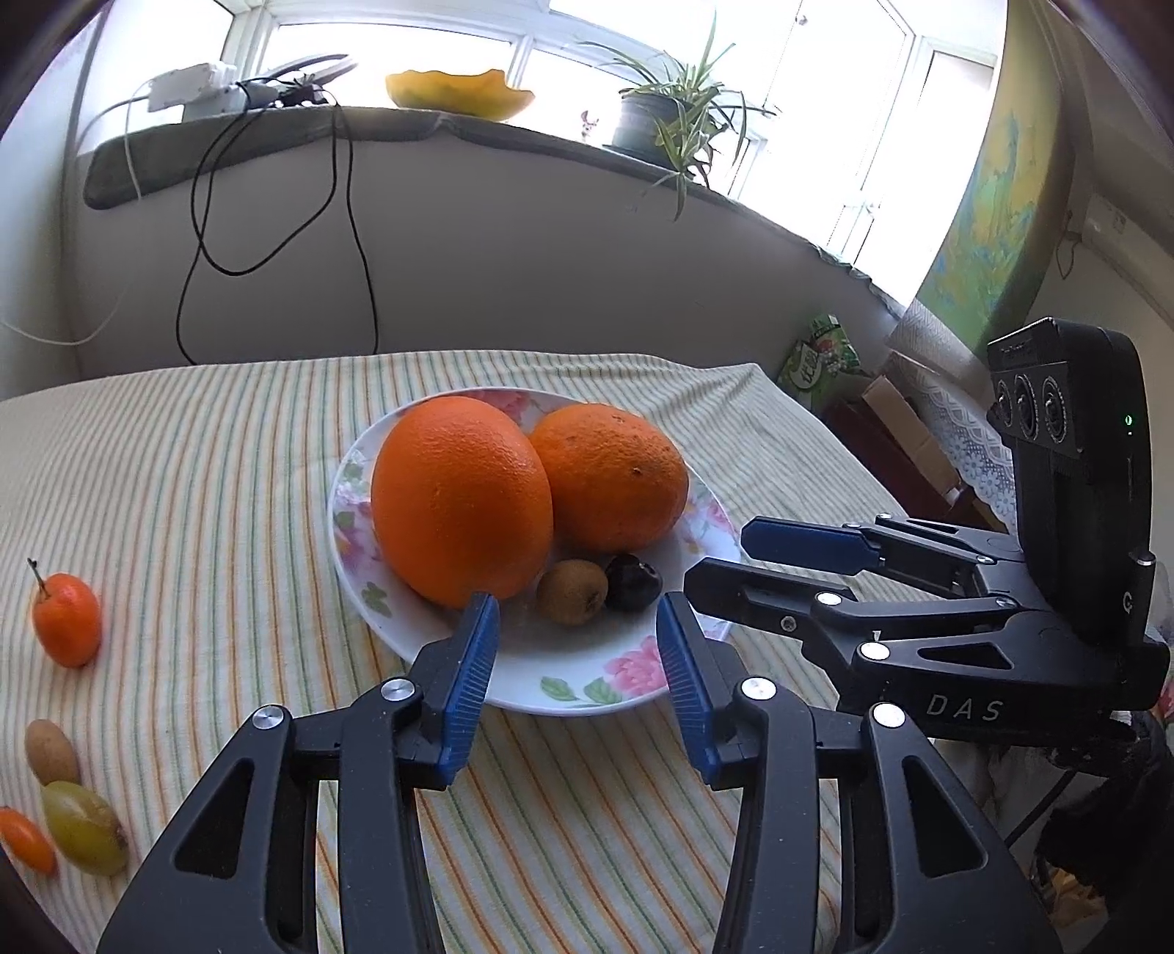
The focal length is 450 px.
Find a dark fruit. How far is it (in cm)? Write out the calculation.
Position in the image: (633, 582)
Opposite edges: (632, 555), (635, 612)
Span in the image = √((635 - 632)² + (612 - 555)²) = 57 px
Physical span ≈ 2.3 cm
Distance from the camera = focal length × physical span / span in the image = 450 × 2.3 / 57 = 18.2 cm
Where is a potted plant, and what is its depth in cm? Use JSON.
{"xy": [661, 118], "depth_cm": 39.9}
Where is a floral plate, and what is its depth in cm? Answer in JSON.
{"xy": [514, 665], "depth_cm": 14.1}
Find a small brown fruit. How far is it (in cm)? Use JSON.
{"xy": [573, 591], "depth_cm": 16.2}
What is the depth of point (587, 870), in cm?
10.6
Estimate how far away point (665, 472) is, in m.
0.181
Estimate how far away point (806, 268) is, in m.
0.660
